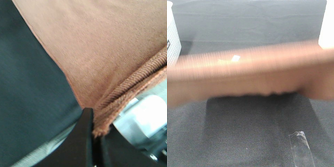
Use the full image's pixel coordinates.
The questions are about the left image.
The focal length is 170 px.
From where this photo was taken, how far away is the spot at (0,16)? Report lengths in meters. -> It's roughly 0.330 meters from the lens.
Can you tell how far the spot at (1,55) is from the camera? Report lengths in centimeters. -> I'd estimate 32.5 centimeters.
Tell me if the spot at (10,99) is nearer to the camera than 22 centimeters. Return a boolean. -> False
